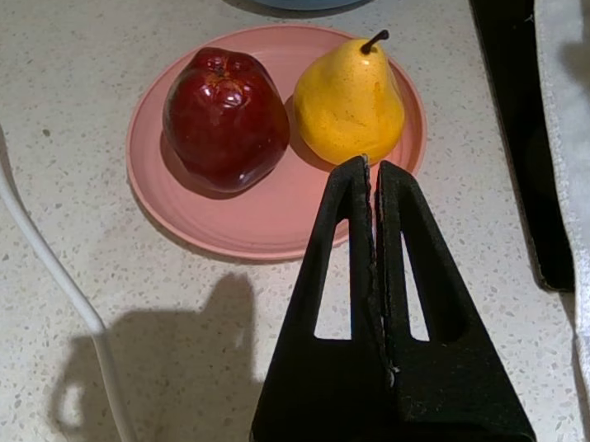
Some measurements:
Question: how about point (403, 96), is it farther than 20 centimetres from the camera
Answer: yes

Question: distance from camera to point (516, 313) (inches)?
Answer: 11.8 inches

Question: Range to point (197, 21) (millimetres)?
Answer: 436 millimetres

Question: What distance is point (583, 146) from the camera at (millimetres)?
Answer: 349 millimetres

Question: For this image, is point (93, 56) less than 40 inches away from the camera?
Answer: yes

